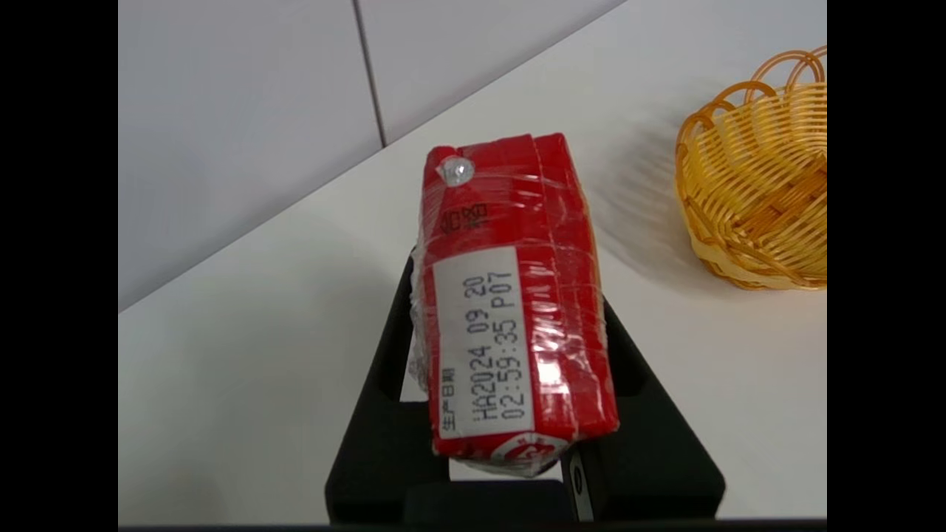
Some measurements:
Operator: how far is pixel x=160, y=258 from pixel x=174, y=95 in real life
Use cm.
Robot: 9.6 cm
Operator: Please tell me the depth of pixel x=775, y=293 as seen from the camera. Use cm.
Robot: 25.2 cm
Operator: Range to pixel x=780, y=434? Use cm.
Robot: 21.0 cm
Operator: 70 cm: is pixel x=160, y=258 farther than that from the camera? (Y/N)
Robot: N
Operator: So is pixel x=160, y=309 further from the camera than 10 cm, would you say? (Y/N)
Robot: Y
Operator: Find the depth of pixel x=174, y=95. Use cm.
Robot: 22.1 cm
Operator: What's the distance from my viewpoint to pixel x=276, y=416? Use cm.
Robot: 22.0 cm
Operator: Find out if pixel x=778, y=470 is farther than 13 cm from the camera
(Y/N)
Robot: Y
